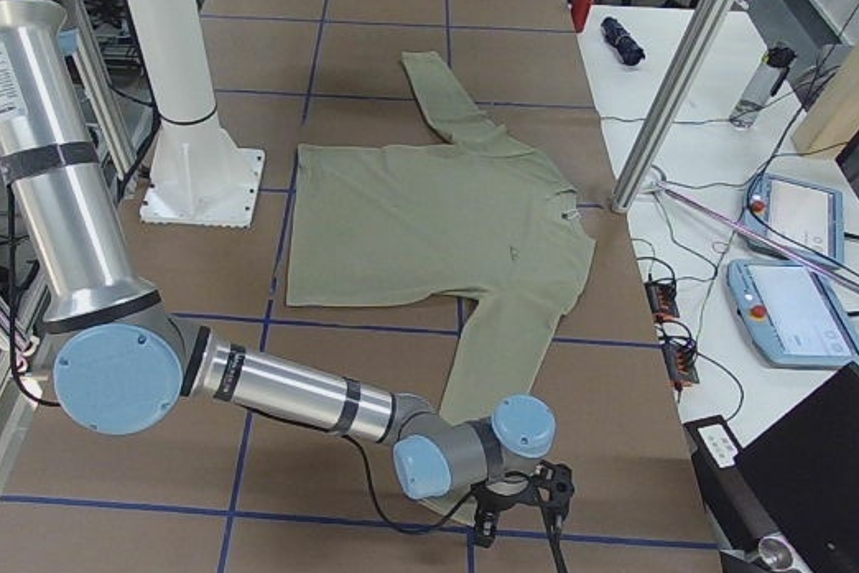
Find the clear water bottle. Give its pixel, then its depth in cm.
(761, 88), 186.1 cm
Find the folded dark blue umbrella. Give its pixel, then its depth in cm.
(624, 43), 201.0 cm
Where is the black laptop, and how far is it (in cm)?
(802, 489), 89.5 cm
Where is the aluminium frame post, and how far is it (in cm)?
(703, 25), 107.2 cm
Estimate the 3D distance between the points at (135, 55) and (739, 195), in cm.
152.1
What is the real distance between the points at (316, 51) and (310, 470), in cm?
135.8
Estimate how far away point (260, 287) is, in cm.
130.7
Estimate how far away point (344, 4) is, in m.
2.007
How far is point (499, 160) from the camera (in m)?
1.548
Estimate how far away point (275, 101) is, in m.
1.703
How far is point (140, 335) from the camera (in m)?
0.587
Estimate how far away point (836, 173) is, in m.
1.700
